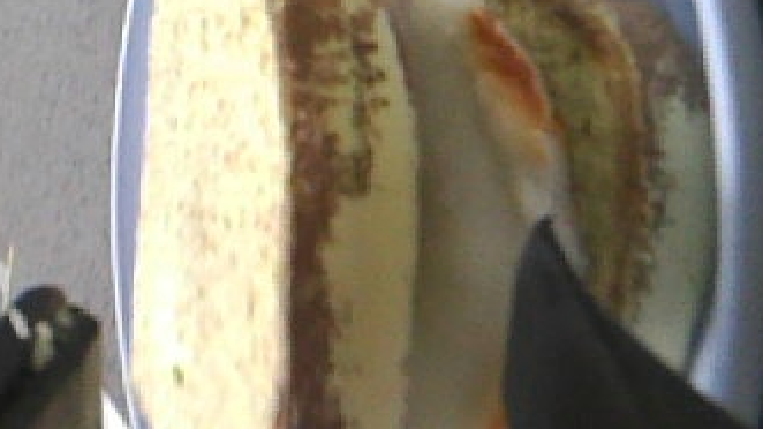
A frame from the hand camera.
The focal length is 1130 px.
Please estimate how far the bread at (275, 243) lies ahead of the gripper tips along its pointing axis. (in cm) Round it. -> 3 centimeters
